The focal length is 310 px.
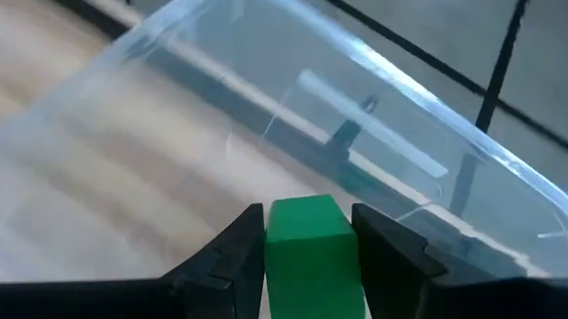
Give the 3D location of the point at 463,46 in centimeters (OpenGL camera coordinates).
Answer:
(102.4, 64.6, -175.6)

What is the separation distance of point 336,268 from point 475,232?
17.3cm

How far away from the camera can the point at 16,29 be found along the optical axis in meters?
0.292

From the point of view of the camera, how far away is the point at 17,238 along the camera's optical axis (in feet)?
0.758

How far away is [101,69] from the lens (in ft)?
0.444

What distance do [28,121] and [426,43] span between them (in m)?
1.846

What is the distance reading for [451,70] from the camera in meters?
1.661

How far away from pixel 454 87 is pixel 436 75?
4.52 inches

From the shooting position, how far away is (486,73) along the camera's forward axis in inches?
67.54

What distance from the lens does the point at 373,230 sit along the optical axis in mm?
83

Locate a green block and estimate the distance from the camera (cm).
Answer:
(312, 258), 8.7 cm

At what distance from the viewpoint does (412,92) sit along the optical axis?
0.171 m

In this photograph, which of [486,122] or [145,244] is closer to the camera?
[145,244]

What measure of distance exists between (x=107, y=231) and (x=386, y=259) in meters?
0.241

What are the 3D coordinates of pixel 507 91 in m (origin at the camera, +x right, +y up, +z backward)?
(1.237, 0.376, -1.702)

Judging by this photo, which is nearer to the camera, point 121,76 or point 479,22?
point 121,76

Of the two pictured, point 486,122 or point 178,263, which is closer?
point 178,263

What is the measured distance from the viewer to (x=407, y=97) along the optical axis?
17.0cm
